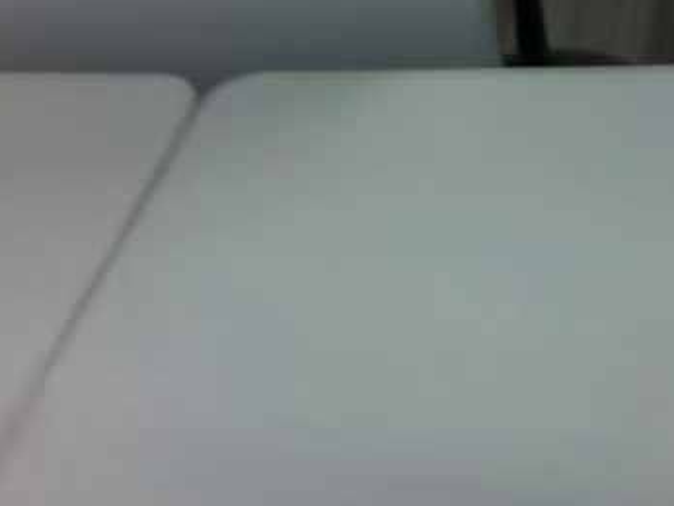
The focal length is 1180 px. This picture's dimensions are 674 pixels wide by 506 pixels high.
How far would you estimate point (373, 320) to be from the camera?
0.514 metres

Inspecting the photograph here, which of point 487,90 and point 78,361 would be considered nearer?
point 78,361

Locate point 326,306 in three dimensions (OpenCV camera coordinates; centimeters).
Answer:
(-0.5, 2.4, 52.6)

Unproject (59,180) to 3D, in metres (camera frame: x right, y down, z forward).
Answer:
(-0.150, -0.040, 0.645)

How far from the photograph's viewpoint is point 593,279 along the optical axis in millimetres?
504

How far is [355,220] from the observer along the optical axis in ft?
1.863

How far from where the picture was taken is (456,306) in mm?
510

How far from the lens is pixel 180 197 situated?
0.610 meters

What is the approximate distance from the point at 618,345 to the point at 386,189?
153 mm

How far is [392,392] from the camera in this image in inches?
18.94

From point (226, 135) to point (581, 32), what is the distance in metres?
1.120

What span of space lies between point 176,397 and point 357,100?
21.7cm

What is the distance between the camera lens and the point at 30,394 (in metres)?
0.523

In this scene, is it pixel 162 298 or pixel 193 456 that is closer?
pixel 193 456

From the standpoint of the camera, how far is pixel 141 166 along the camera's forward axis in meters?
0.638

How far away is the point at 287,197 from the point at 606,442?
21.9 centimetres

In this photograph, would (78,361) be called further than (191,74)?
No

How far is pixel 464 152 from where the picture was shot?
58.9 centimetres

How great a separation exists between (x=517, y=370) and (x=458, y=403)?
2.8 centimetres

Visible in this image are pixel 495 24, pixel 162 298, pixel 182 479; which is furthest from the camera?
pixel 495 24

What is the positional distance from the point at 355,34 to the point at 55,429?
294mm

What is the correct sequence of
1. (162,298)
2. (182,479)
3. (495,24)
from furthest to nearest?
(495,24)
(162,298)
(182,479)

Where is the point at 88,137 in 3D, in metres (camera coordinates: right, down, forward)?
(-0.140, -0.065, 0.671)
